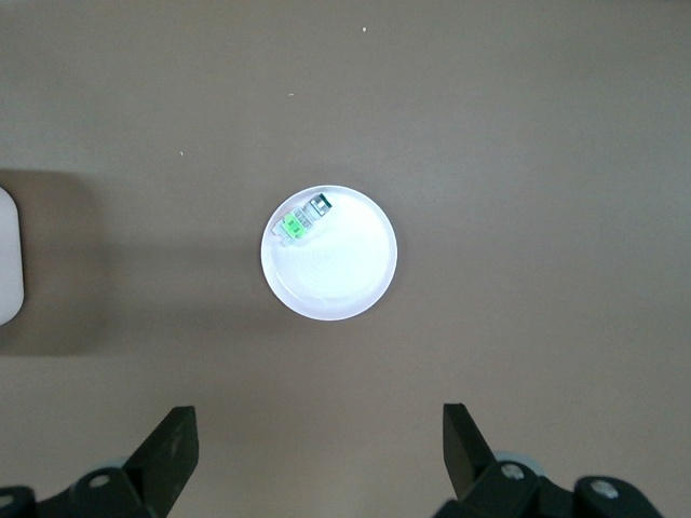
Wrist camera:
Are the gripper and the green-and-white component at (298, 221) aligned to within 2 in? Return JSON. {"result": false}
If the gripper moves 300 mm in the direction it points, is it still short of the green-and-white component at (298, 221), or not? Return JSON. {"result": true}
